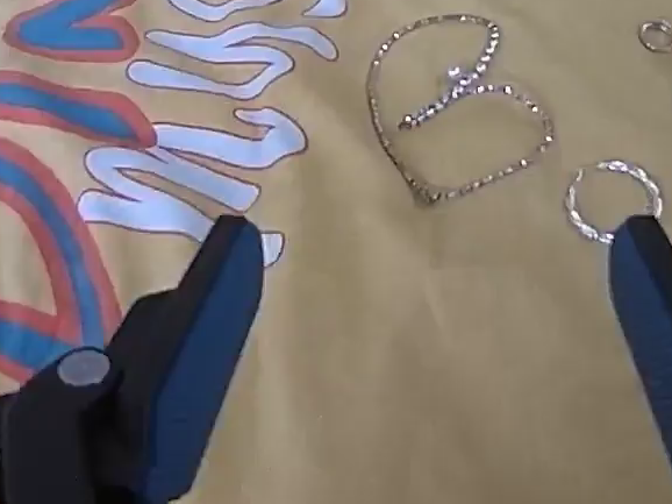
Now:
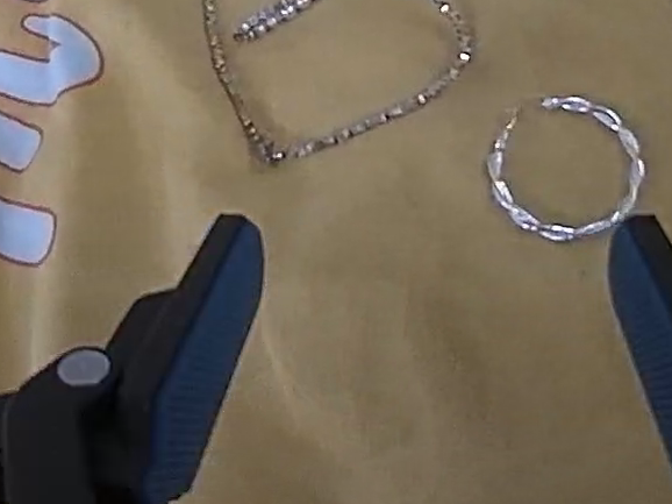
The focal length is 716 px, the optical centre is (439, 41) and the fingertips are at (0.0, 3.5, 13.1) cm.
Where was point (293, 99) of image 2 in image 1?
[439, 164]
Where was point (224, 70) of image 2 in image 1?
[389, 147]
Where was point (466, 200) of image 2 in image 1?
[552, 222]
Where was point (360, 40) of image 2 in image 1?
[481, 128]
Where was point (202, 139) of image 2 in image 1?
[382, 189]
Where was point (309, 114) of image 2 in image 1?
[451, 173]
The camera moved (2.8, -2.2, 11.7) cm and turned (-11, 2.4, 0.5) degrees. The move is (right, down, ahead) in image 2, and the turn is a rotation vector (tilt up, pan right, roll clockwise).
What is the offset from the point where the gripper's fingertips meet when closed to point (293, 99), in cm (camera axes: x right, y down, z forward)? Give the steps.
Same point in image 1: (439, 164)
Lens distortion: small
Without the rotation = (439, 164) rotated by (11, -2.4, -0.5) degrees = (410, 25)
Shift in x = 410 - 293 = 117 px
Pixels from centre = 410 - 439 = -29 px
Depth = (focal length · move right - pixels from centre · move ahead) / shift = (716 · 2.8 - (-29) · 11.7) / 117 = (2004.8 - (-339.3)) / 117 = 2344.1 / 117 = 20.0 cm
Right of the camera = (x - centre x) · depth / focal length = (293 - 439) · 20.0 / 716 = -4.1 cm
Down from the camera = (y - centre y) · depth / focal length = (99 - 41) · 20.0 / 716 = 1.6 cm
Offset = (right, down, depth) - fingertips = (-4.1, 1.6, 20.0) - (0.0, 3.5, 13.1) = (-4.1, -1.9, 6.9) cm
Between the fingers? no
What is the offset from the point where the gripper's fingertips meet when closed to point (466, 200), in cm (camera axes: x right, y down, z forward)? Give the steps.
Same point in image 1: (552, 222)
Lens distortion: small
Without the rotation = (552, 222) rotated by (11, -2.4, -0.5) degrees = (519, 79)
Shift in y = 79 - 200 = -121 px
Pixels from centre = 79 - 41 = 38 px
Depth = (focal length · move down - pixels from centre · move ahead) / shift = (716 · (-2.2) - 38 · 11.7) / (-121) = (-1575.2 - 444.6) / (-121) = -2019.8 / (-121) = 16.7 cm
Right of the camera = (x - centre x) · depth / focal length = (466 - 439) · 16.7 / 716 = 0.6 cm
Down from the camera = (y - centre y) · depth / focal length = (200 - 41) · 16.7 / 716 = 3.7 cm
Offset = (right, down, depth) - fingertips = (0.6, 3.7, 16.7) - (0.0, 3.5, 13.1) = (0.6, 0.2, 3.6) cm
Between the fingers? no
